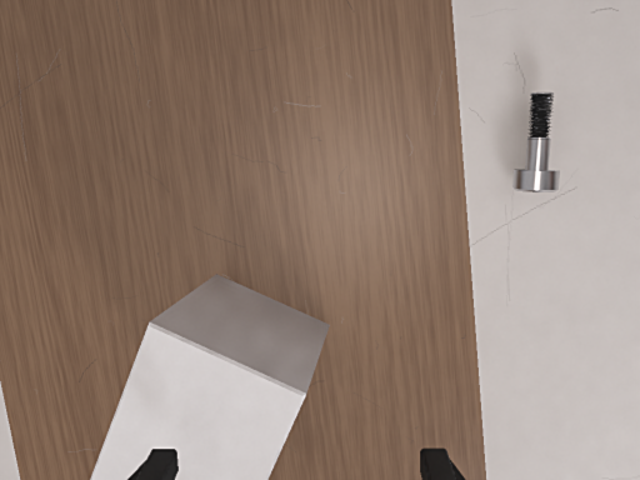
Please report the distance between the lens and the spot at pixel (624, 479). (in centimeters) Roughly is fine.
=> 21 cm.
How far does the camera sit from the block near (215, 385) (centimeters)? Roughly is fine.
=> 16 cm.
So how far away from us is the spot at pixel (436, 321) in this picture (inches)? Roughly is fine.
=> 8 in.
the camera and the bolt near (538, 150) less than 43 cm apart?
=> Yes.
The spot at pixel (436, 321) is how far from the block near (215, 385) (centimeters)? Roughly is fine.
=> 9 cm.
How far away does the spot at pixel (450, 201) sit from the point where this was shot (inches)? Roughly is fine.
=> 8 in.
